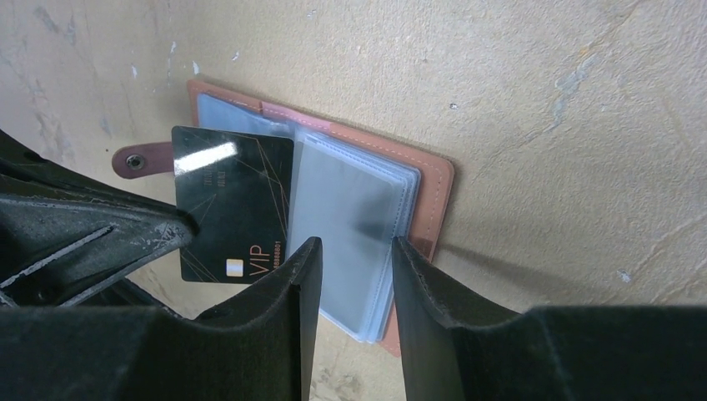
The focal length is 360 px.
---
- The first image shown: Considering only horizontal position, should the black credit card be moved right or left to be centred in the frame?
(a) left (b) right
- (b)
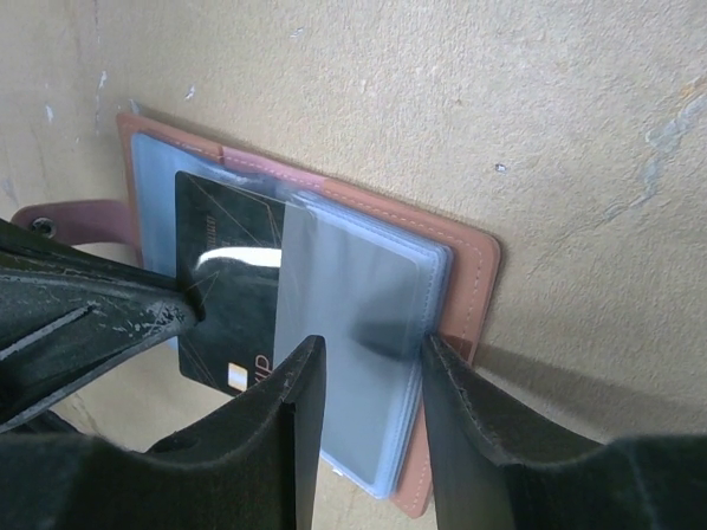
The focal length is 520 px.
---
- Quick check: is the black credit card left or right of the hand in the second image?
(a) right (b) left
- (b)
